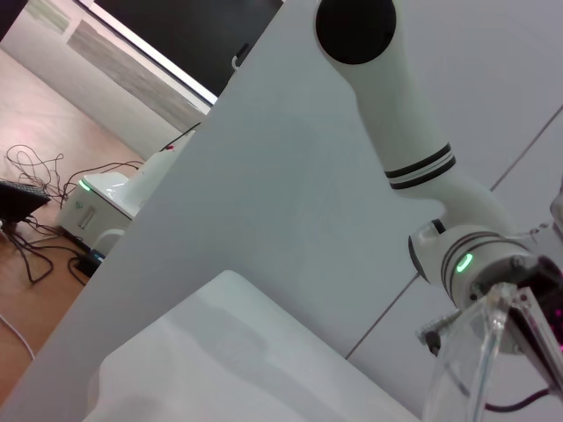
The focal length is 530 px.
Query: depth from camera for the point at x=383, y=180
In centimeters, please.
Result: Roughly 75.8cm
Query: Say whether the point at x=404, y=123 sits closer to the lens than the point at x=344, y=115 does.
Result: Yes
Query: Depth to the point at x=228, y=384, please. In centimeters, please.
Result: Roughly 50.8cm
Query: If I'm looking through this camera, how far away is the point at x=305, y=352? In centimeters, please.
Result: Roughly 71.0cm
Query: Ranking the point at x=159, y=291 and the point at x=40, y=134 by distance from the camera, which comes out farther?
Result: The point at x=40, y=134
